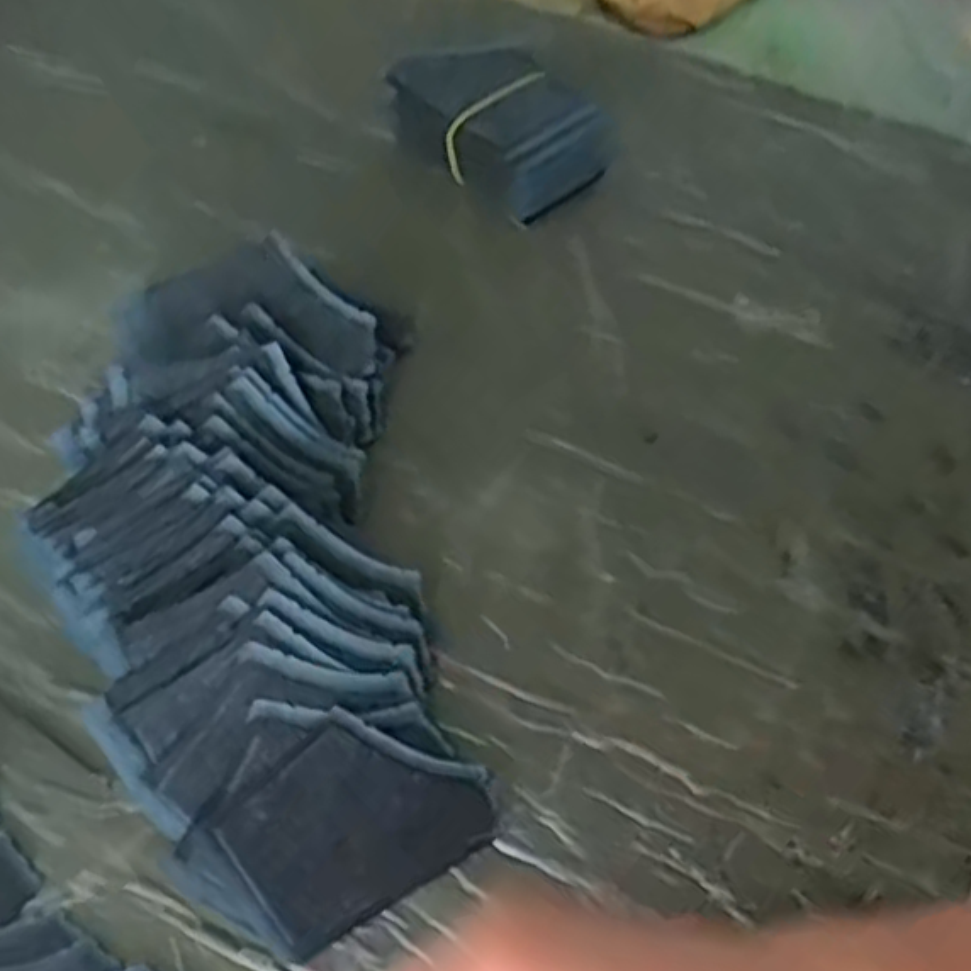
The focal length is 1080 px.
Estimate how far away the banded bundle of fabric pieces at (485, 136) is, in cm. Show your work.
Endpoints: (405, 58), (591, 184)
Real span ≈ 12.5 cm
Apparent span = √((591 - 405)² + (184 - 58)²) = 225 px
Depth = focal length × real span / apparent span = 1080 × 12.5 / 225 = 60.0 cm
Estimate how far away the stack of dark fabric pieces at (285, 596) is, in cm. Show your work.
Endpoints: (185, 271), (308, 958)
Real span ≈ 29.8 cm
Apparent span = √((308 - 185)² + (958 - 271)²) = 698 px
Depth = focal length × real span / apparent span = 1080 × 29.8 / 698 = 46.1 cm
